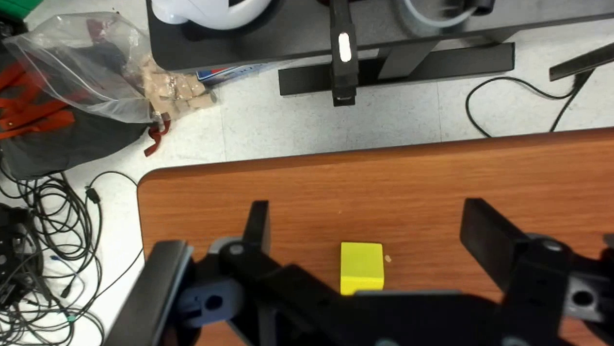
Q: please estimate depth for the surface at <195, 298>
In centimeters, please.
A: roughly 9.9 cm
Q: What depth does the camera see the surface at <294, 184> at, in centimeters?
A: roughly 26.6 cm
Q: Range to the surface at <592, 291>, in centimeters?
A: roughly 10.3 cm
